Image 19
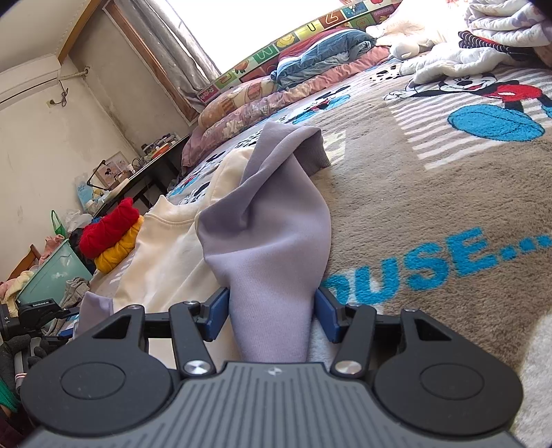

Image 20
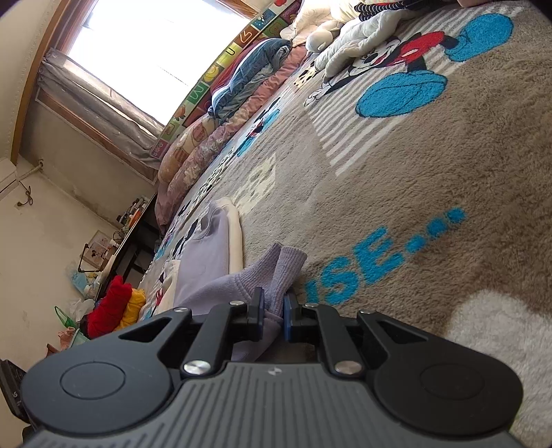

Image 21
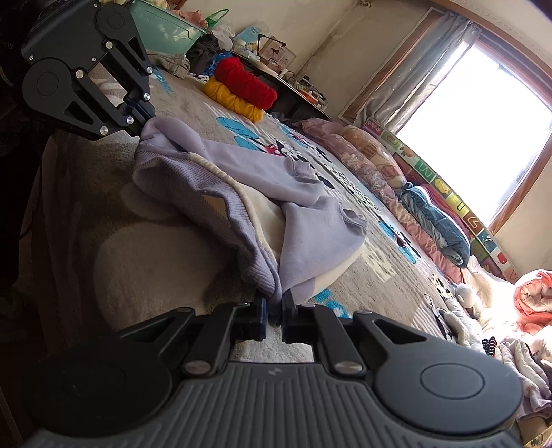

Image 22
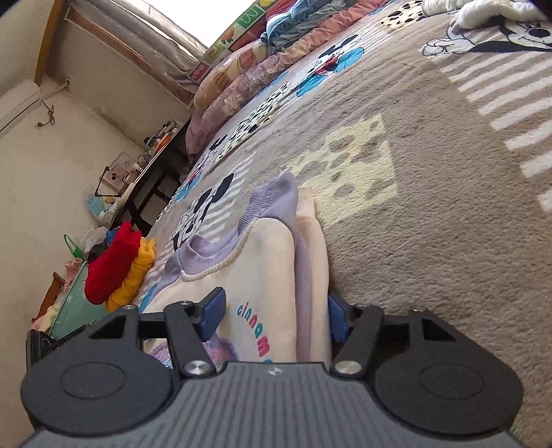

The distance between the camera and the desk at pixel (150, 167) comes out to 153.3 centimetres.
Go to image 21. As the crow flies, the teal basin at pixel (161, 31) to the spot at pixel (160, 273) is 145.3 centimetres.
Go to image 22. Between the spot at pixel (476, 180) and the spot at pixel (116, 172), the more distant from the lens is the spot at pixel (116, 172).
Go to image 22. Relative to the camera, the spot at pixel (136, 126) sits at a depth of 196.6 centimetres.
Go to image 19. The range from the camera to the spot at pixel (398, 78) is 47.9 centimetres.
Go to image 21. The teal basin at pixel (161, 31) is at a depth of 95.7 centimetres.
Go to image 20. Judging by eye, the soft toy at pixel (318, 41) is 76.3 centimetres from the camera.
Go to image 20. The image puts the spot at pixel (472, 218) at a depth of 8.9 centimetres.
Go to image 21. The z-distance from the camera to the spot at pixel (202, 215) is 17.1 centimetres.
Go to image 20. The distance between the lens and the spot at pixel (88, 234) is 198.9 centimetres.
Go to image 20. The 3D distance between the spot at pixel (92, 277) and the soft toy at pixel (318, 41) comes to 212.1 centimetres.
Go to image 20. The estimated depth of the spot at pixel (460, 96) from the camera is 12.4 centimetres.
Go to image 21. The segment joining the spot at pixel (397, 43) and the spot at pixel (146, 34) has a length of 203.3 centimetres.
